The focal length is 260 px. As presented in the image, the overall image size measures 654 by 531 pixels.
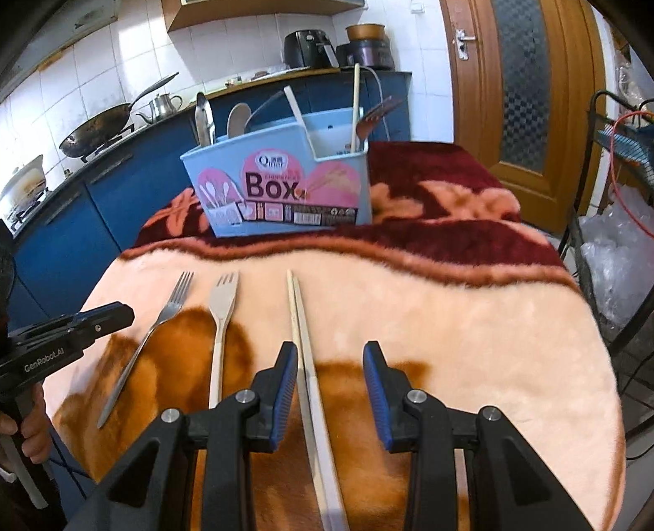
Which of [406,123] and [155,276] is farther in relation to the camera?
[406,123]

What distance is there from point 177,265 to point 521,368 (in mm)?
321

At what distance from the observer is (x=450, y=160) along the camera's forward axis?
356mm

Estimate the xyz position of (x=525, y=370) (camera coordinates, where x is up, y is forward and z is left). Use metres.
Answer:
(-0.059, 0.106, -0.116)

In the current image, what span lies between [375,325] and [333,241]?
3.88 inches

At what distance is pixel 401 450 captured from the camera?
2.45 inches

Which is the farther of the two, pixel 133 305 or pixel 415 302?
pixel 133 305

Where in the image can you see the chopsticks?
[305,349]

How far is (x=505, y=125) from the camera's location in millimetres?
911

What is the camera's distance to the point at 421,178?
311 mm

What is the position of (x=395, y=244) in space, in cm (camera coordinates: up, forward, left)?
(1.8, 21.3, -5.8)

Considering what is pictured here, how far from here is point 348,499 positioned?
8.0 cm

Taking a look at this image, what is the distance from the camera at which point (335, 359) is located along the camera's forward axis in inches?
5.59

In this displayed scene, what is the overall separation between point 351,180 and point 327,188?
0.023m

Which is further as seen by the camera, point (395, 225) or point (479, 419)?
point (395, 225)

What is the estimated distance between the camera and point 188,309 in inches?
7.75

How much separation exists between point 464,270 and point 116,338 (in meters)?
0.326

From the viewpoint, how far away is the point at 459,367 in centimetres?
12.1
